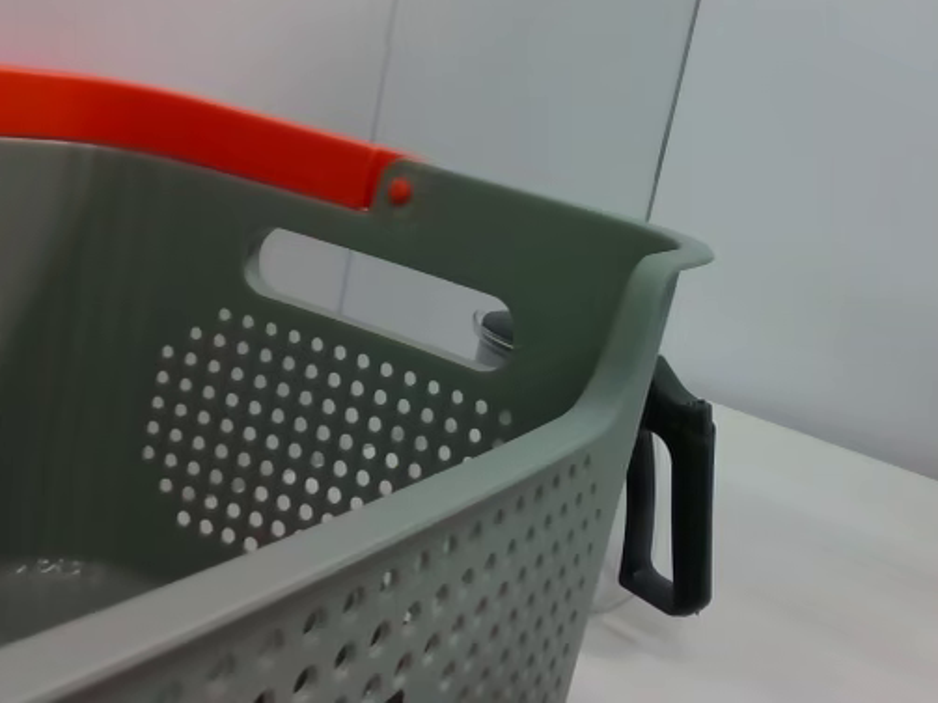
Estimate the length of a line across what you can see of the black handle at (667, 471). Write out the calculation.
Physical size: about 10.5 cm
Edges: (665, 612), (669, 368)
Apparent size = sqrt((669 - 665)^2 + (612 - 368)^2) = 244 px
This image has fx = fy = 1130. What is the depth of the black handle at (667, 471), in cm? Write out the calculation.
Distance from the camera = focal length * physical size / apparent size = 1130 * 10.5 / 244 = 48.6 cm
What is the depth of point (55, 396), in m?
0.426
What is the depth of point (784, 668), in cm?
51.0
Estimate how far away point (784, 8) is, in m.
0.884
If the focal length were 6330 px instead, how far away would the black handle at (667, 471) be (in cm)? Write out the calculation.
Distance from the camera = focal length * physical size / apparent size = 6330 * 10.5 / 244 = 272.4 cm
